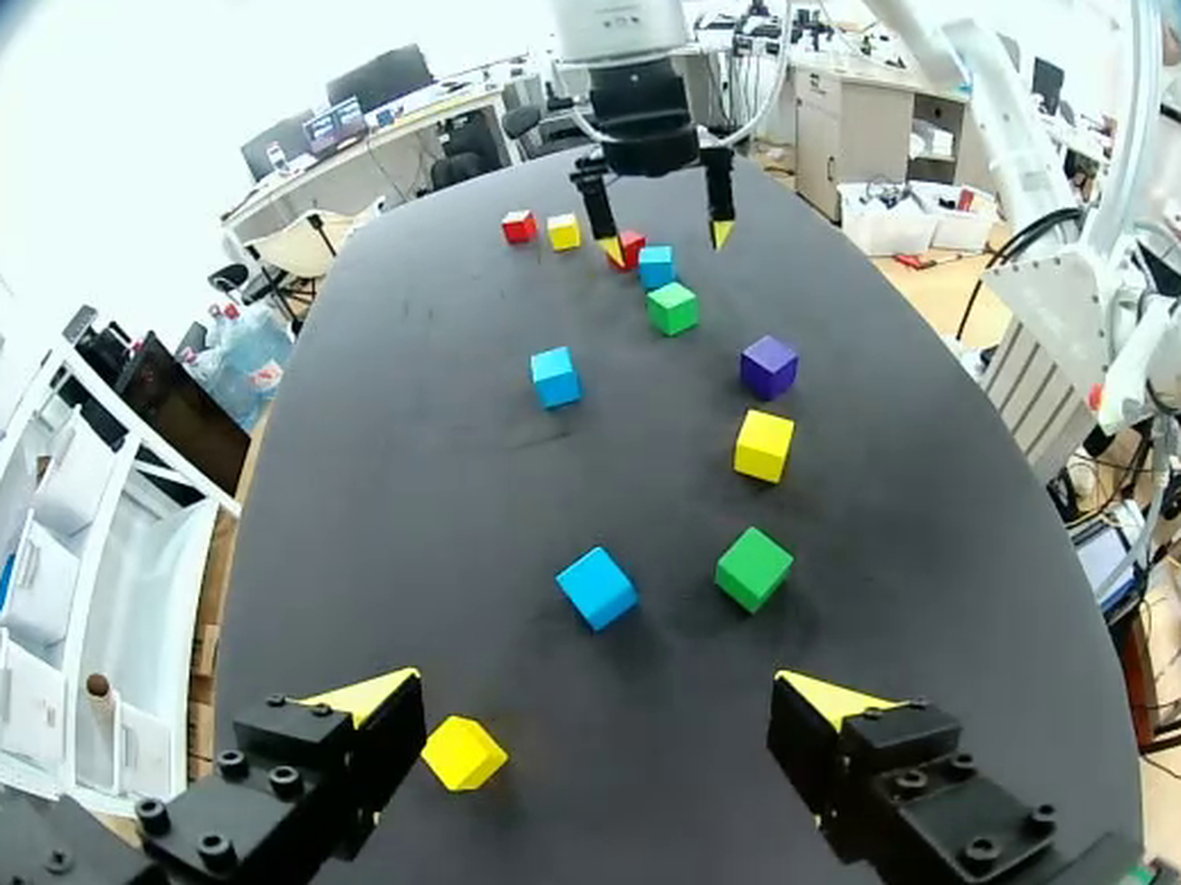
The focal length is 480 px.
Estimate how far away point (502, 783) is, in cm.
23.5
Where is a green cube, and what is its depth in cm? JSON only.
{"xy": [751, 566], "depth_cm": 24.3}
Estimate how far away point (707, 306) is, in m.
0.396
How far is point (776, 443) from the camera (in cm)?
27.6
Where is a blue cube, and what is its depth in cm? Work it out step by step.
Position in the image: (600, 589)
Opposite edges: (578, 562), (620, 616)
Span in the image = sqrt((620 - 578)**2 + (616 - 562)**2) = 68 px
Physical span ~ 3.7 cm
Distance from the camera = focal length * physical span / span in the image = 480 * 3.7 / 68 = 26.1 cm
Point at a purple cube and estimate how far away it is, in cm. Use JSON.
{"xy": [767, 366], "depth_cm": 30.8}
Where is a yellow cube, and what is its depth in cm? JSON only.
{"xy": [762, 448], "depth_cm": 27.7}
